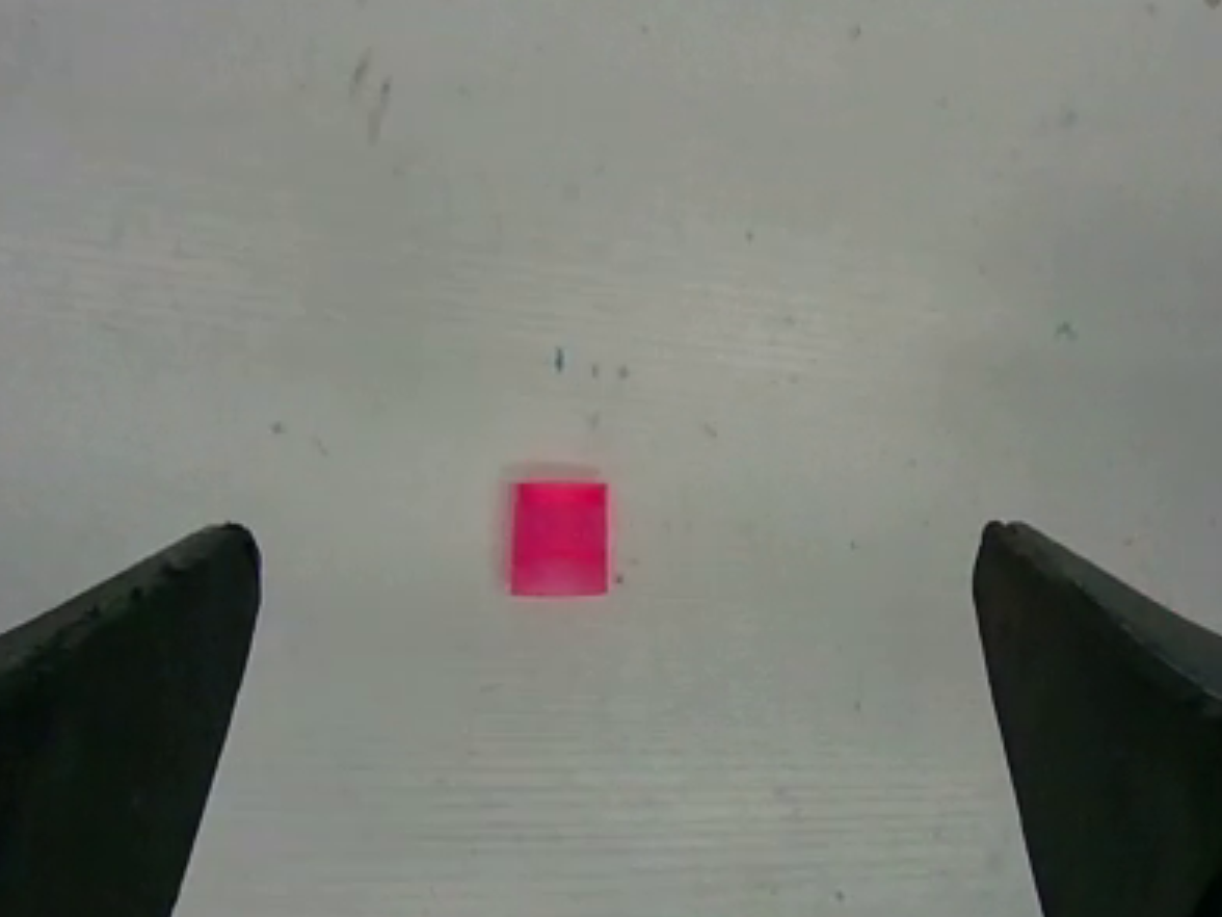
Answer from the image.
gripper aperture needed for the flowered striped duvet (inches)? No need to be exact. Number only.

Flowered striped duvet not visible.

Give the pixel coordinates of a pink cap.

column 559, row 534

